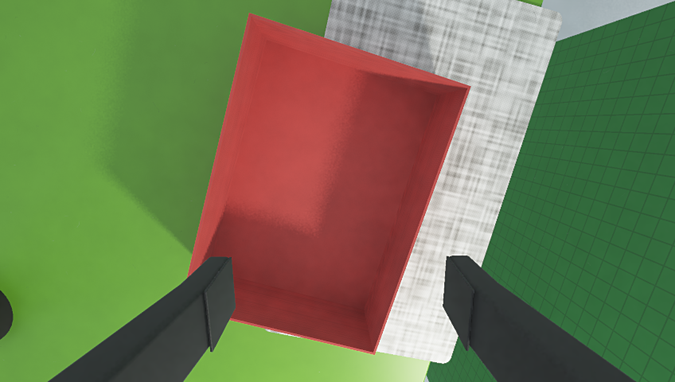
Operator: Measure how far the bin located at <323, 182> is from the gripper's fingertips.
Robot: I'd put it at 264 millimeters.
Operator: Measure how far point <443, 266> is from the gripper's fingertips.
Robot: I'd put it at 323 millimeters.
Operator: Measure how far point <404, 57> is from the gripper's fingertips.
Robot: I'd put it at 309 millimeters.
Operator: Measure how far point <300, 311> is from the gripper's fingertips.
Robot: I'd put it at 269 millimeters.
